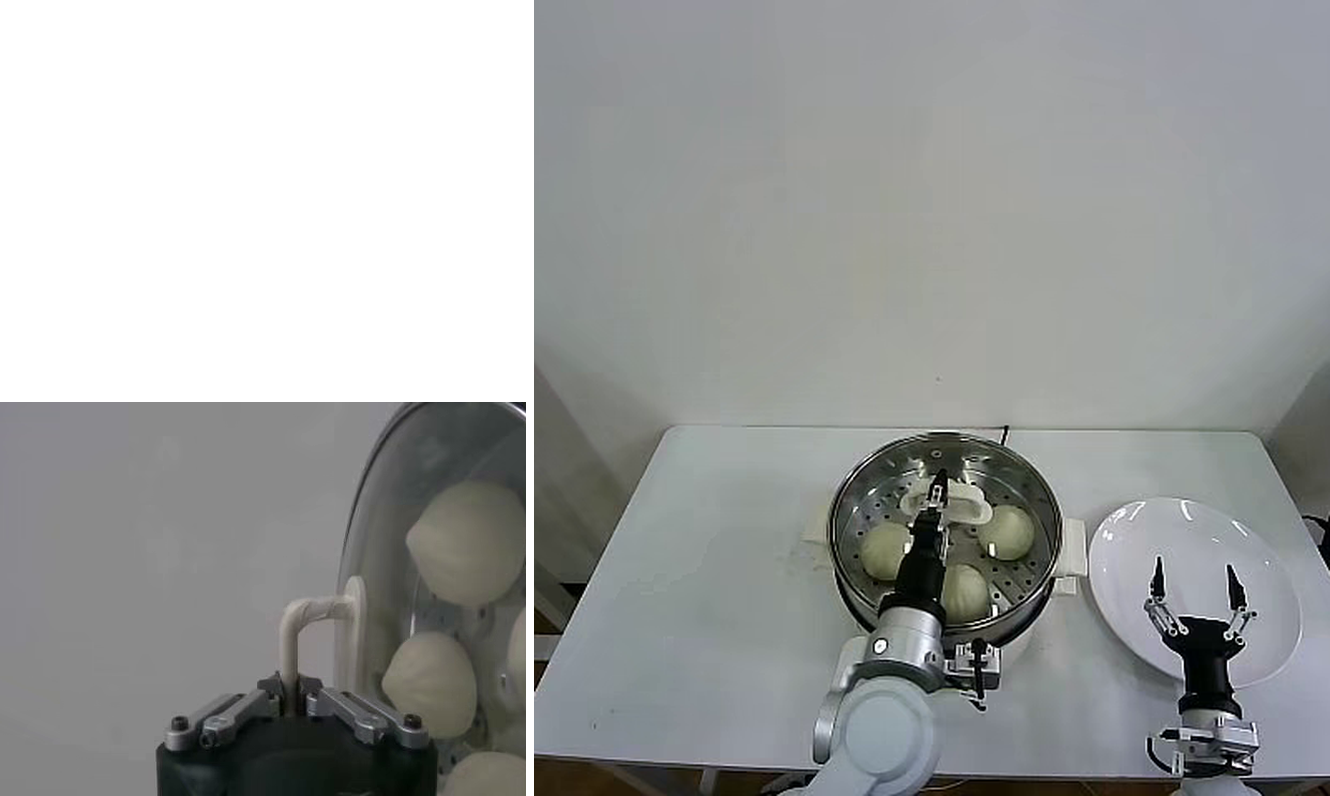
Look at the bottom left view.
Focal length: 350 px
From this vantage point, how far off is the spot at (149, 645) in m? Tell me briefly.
Somewhere near 0.534 m.
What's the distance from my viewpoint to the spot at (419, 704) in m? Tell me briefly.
Estimated at 0.238 m.
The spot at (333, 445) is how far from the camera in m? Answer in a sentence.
I'd say 0.586 m.
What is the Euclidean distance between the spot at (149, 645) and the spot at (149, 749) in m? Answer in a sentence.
They're about 0.151 m apart.
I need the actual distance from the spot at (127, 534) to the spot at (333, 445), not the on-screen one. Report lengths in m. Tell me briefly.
Looks like 0.365 m.
